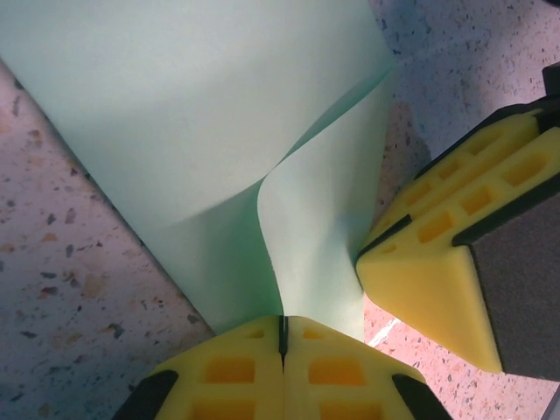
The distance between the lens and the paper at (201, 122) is 8.2 centimetres.
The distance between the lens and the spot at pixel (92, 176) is 7.1 centimetres.
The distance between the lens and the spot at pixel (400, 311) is 9.6 centimetres.
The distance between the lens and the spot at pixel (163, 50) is 7.7 centimetres.
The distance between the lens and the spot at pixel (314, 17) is 9.8 centimetres.
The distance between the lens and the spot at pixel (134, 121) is 7.4 centimetres.
